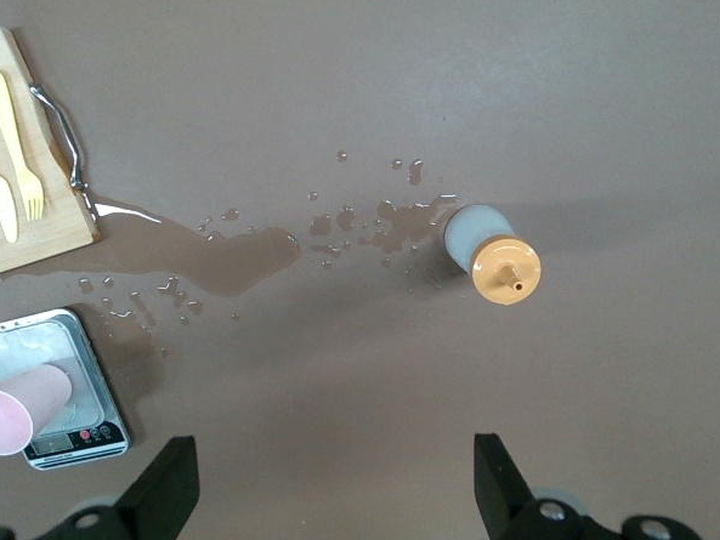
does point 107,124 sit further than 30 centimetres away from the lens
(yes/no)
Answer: yes
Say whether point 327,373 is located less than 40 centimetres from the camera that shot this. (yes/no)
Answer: no
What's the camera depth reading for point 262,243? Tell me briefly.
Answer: Close to 54.4 centimetres.
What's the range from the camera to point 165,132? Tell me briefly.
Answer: 52.2 centimetres.
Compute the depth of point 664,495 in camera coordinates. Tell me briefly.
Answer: It's roughly 57.5 centimetres from the lens.
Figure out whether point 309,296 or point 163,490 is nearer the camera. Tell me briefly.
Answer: Point 163,490 is nearer the lens.
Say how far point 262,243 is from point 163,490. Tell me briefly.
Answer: ~43.3 centimetres
